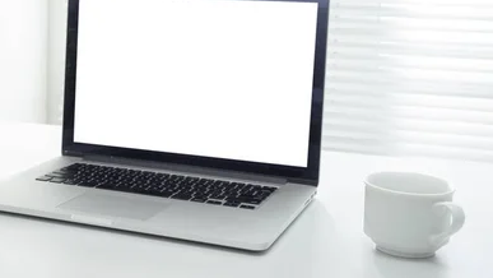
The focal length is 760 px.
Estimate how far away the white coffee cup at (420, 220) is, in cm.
82.4
